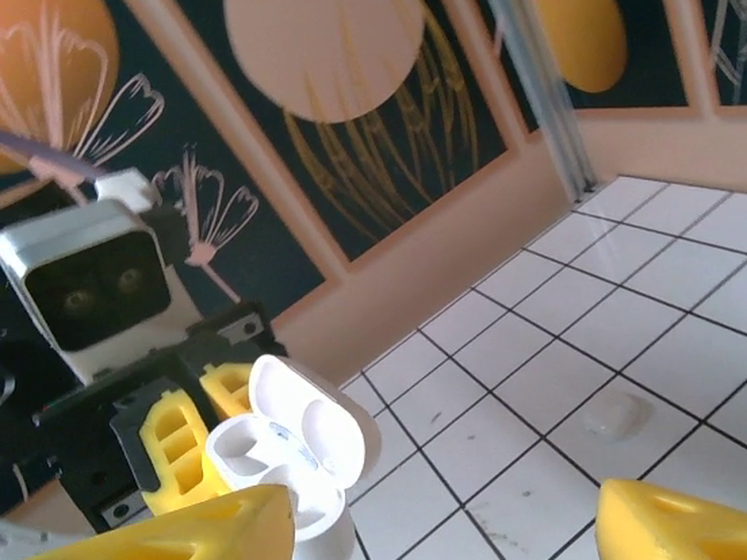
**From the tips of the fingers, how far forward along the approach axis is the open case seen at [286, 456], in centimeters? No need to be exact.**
About 6 centimeters.

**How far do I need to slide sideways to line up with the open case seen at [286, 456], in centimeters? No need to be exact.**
5 centimeters left or so.

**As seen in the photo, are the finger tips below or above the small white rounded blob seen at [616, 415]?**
The finger tips appear below the small white rounded blob seen at [616, 415] in the photo.

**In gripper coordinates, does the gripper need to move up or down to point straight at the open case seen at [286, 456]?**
In the gripper frame, pointing straight at the open case seen at [286, 456] requires the gripper to move down.

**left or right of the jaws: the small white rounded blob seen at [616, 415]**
Easy: right.

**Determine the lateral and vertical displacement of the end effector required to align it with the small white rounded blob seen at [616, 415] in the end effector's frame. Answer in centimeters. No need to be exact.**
To line the gripper up with the small white rounded blob seen at [616, 415] in its own frame, it should move 17 centimeters right and 23 centimeters down.

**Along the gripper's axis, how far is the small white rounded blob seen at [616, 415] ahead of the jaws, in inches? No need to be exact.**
The small white rounded blob seen at [616, 415]: 13 inches.

